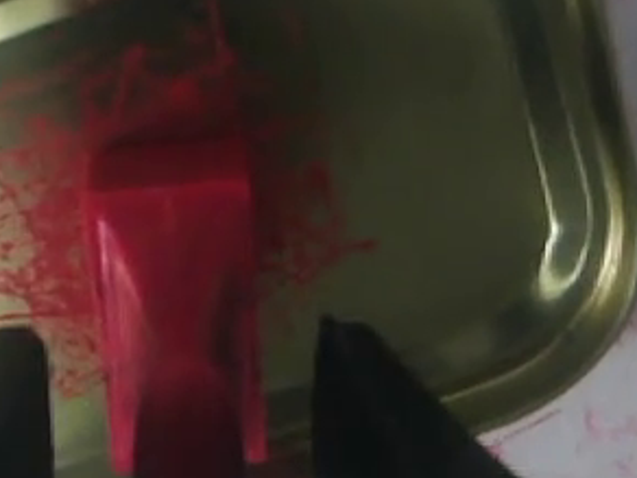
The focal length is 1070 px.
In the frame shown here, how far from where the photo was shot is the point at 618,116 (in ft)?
0.508

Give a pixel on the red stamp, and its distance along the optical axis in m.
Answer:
[169, 232], 0.131 m

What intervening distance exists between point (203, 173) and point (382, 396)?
47 millimetres

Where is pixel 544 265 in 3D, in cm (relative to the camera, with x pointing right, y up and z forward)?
(3.3, -0.3, 16.6)

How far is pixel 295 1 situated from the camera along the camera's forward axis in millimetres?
144

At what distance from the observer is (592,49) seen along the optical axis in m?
0.151

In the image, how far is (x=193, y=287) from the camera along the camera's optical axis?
13.0 centimetres

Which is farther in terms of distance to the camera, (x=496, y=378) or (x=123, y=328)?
(x=496, y=378)

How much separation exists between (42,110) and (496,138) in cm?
6.4

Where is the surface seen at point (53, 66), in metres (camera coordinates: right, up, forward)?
(-0.036, 0.023, 0.141)

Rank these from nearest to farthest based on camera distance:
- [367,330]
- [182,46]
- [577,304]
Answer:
[367,330] → [182,46] → [577,304]

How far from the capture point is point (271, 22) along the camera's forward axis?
0.473ft

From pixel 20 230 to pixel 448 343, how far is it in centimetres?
6.6

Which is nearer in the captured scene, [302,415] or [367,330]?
[367,330]

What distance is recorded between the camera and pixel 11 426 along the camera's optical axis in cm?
9.2

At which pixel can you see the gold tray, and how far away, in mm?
[452, 79], 152 mm

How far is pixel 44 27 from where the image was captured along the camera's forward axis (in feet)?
0.453

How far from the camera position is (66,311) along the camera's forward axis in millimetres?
155
